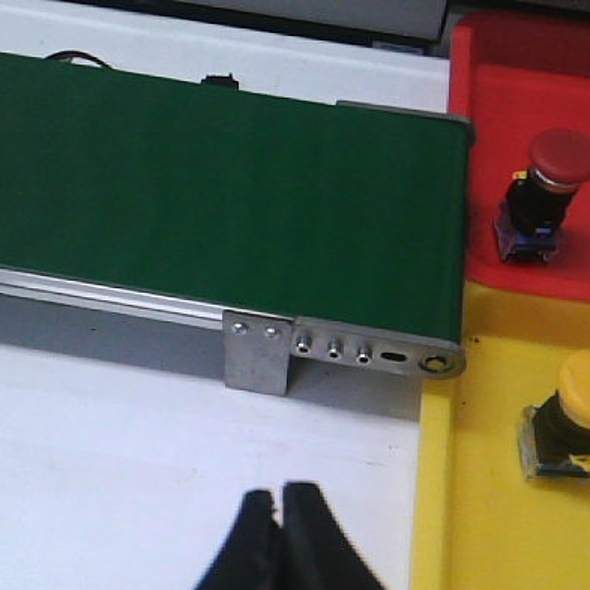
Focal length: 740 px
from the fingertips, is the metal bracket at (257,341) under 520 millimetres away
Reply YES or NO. YES
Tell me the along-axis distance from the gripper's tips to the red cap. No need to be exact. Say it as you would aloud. three hundred two millimetres
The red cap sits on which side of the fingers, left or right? right
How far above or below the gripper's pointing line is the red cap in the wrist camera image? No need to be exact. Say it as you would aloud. up: twenty-five millimetres
